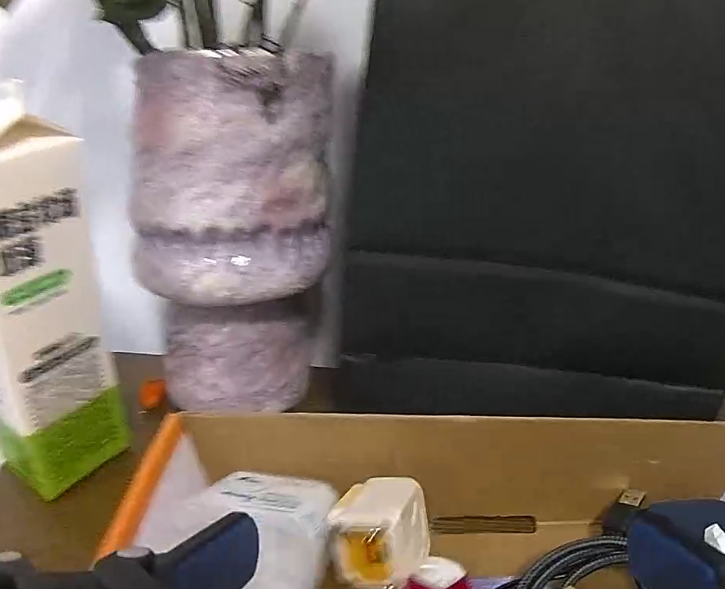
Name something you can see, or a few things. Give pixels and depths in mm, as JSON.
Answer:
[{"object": "cream plug adapter", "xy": [378, 531], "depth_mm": 230}, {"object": "milk carton", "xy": [30, 318], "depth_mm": 273}, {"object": "white tissue pack", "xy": [280, 523], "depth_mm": 240}, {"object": "orange-edged cardboard box", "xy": [468, 453], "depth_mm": 279}, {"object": "black paper bag", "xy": [577, 177], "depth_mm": 299}]

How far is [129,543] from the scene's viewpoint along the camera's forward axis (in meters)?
0.20

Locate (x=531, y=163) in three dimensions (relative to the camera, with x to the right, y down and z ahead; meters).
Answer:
(0.089, -0.073, 0.301)

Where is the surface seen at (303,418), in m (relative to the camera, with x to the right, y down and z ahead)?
(-0.029, 0.058, 0.274)

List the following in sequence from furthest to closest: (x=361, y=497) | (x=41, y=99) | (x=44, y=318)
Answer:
1. (x=41, y=99)
2. (x=44, y=318)
3. (x=361, y=497)

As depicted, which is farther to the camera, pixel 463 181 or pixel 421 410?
pixel 421 410

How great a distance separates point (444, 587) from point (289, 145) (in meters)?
0.24

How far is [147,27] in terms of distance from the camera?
0.30 m

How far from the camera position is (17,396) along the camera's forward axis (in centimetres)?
27.4

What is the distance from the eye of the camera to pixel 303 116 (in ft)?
1.04

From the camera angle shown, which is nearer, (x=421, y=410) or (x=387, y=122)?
(x=387, y=122)

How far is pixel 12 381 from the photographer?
0.27 meters

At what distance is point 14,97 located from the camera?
243 millimetres

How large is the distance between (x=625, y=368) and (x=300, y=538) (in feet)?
0.72

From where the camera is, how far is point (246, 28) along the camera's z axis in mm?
286

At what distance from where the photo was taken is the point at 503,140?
0.980 ft

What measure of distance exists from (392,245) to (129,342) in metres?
0.29

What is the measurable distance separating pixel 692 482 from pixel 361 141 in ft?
0.88
